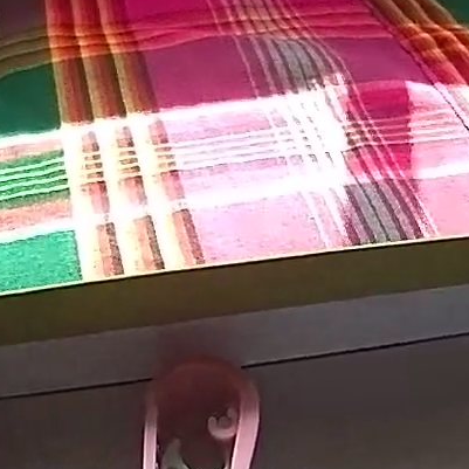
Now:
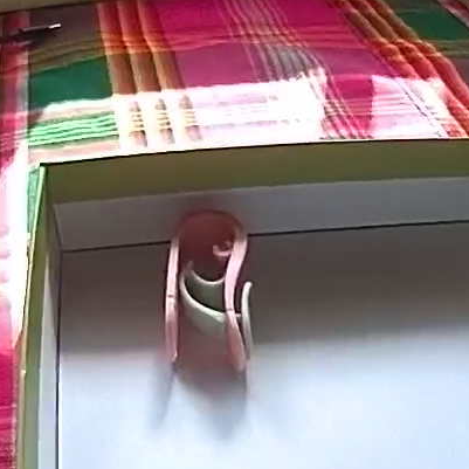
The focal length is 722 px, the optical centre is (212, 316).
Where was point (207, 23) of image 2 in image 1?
[185, 8]
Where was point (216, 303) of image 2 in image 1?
out of view
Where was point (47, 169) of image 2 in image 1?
out of view
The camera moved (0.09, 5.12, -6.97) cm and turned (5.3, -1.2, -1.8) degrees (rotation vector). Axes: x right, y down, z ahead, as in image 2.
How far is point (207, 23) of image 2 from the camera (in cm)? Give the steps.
Match in image 1: (185, 8)
Lens distortion: too large to triangulate
Estimated depth ≈ 33.6 cm
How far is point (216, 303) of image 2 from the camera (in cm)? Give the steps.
Match in image 1: out of view, so can't triangulate
Estimated depth ≈ 19.6 cm
